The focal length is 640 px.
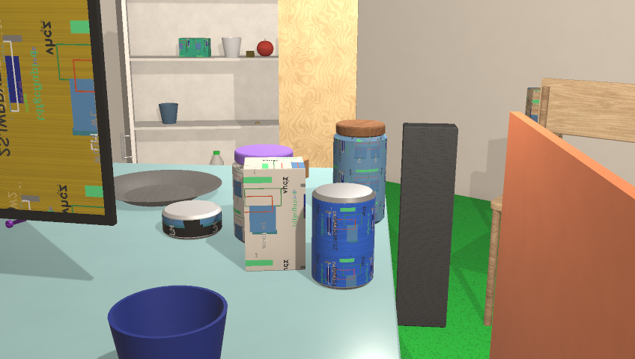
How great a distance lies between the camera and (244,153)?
849 millimetres

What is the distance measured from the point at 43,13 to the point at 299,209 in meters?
0.348

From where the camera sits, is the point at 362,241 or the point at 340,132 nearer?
the point at 362,241

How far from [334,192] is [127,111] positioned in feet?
6.047

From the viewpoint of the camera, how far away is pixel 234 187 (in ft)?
2.853

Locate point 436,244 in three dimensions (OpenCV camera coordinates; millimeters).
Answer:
(407, 222, 2186)

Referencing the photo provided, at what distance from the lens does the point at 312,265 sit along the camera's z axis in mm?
753

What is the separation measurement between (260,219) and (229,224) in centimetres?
19.9

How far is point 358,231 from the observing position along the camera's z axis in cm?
71.6

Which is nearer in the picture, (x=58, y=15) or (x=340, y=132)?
(x=58, y=15)

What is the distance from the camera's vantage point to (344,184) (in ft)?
2.506

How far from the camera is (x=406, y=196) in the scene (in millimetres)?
2151

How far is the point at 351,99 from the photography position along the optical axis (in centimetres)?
208.0

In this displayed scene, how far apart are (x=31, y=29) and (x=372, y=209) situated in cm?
40.2

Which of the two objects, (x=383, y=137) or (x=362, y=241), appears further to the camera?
(x=383, y=137)

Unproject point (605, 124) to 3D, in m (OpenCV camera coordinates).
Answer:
(1.024, -0.196, 2.268)

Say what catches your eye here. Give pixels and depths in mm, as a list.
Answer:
- plate (163,186): 1147 mm
- can (343,235): 713 mm
- jar (362,157): 921 mm
- box (274,213): 768 mm

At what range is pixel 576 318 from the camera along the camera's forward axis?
0.841 metres
